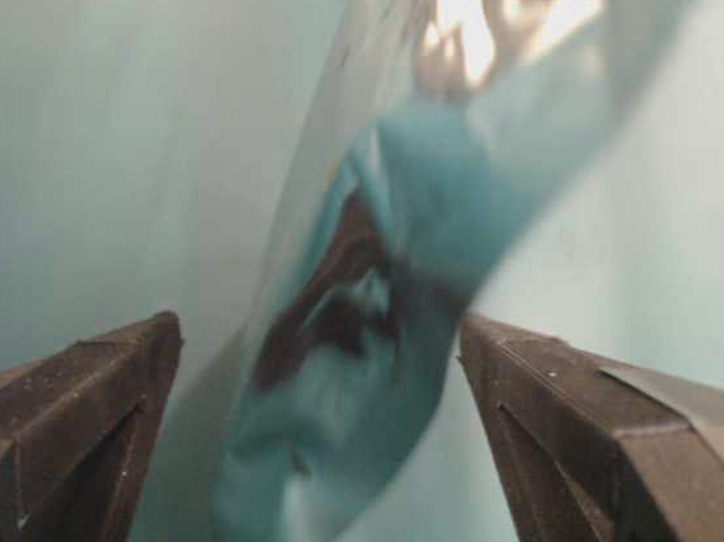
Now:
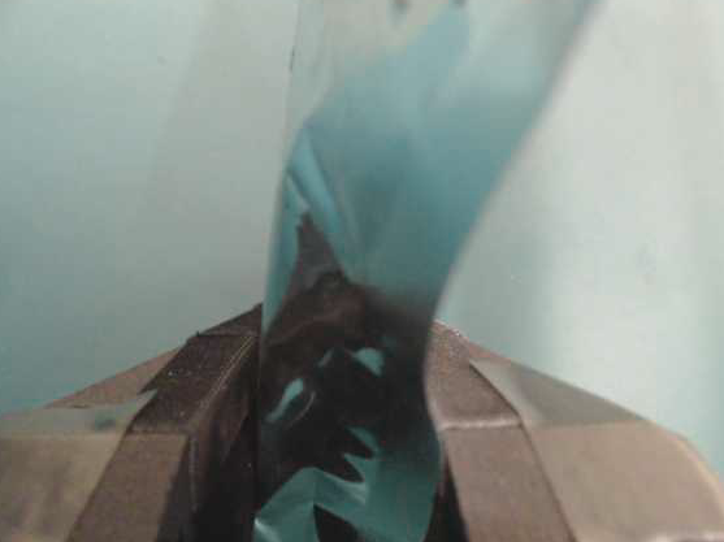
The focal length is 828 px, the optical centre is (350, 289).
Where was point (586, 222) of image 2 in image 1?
[529, 270]
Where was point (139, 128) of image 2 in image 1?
[125, 175]
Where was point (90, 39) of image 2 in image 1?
[82, 96]
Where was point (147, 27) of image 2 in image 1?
[135, 88]
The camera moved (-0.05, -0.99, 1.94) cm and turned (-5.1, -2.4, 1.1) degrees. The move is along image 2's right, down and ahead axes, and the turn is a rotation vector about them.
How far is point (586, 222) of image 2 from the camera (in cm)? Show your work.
In image 1: (529, 270)
Lens distortion: small
Corrected for the turn = (529, 270) rotated by (5.1, 2.4, -1.1) degrees = (566, 192)
Disparity in y = 192 - 222 = -30 px
Pixels from centre = 192 - 289 = -97 px
Depth = (focal length * move down - pixels from centre * move ahead) / disparity = (828 * (-0.99) - (-97) * 1.94) / (-30) = (-819.72 - (-188.18)) / (-30) = -631.54 / (-30) = 21.1 cm
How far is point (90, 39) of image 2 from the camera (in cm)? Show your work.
In image 1: (82, 96)
Lens distortion: small
Corrected for the turn = (82, 96) rotated by (5.1, 2.4, -1.1) degrees = (109, 24)
Disparity in x = 109 - 90 = 19 px
Pixels from centre = 109 - 350 = -241 px
Depth = (focal length * move right - pixels from centre * move ahead) / disparity = (828 * (-0.05) - (-241) * 1.94) / 19 = (-41.4 - (-467.54)) / 19 = 426.14 / 19 = 22.4 cm
